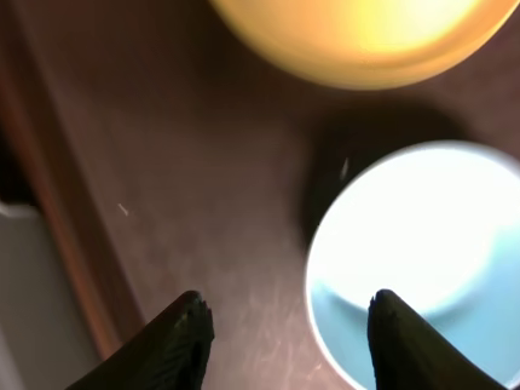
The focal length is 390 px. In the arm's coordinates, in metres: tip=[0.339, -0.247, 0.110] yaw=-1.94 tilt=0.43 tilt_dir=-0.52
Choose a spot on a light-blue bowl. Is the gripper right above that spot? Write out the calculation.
Light-blue bowl: pixel (504, 327)
Spot straight below the gripper: (266, 228)
Error right in the picture: about 0.120 m
Error up in the picture: about -0.046 m
Picture right, in the arm's axes = (cos(yaw), sin(yaw)) = (cos(-1.94), sin(-1.94)) = (-0.361, -0.933)
Picture up, in the arm's axes = (-sin(yaw), cos(yaw)) = (0.933, -0.361)
Move = error right * picture right + error up * picture up = 0.120 * (-0.361, -0.933) + (-0.046) * (0.933, -0.361) = (-0.086, -0.095) m
Goal = tip + move = (0.339, -0.247) + (-0.086, -0.095) = (0.253, -0.342) m
Distance to move = sqrt((-0.086)^2 + (-0.095)^2) = 0.128 m
Lined up (within 0.02 m)? 0.128 >= 0.02, so no
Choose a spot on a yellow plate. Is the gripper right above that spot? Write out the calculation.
Yellow plate: pixel (365, 21)
Spot straight below the gripper: (266, 228)
Error right in the picture: about 0.051 m
Error up in the picture: about 0.111 m
Picture right, in the arm's axes = (cos(yaw), sin(yaw)) = (cos(-1.94), sin(-1.94)) = (-0.361, -0.933)
Picture up, in the arm's axes = (-sin(yaw), cos(yaw)) = (0.933, -0.361)
Move = error right * picture right + error up * picture up = 0.051 * (-0.361, -0.933) + 0.111 * (0.933, -0.361) = (0.085, -0.088) m
Goal = tip + move = (0.339, -0.247) + (0.085, -0.088) = (0.424, -0.335) m
Distance to move = sqrt(0.085^2 + (-0.088)^2) = 0.122 m
Lined up (within 0.02 m)? 0.122 >= 0.02, so no
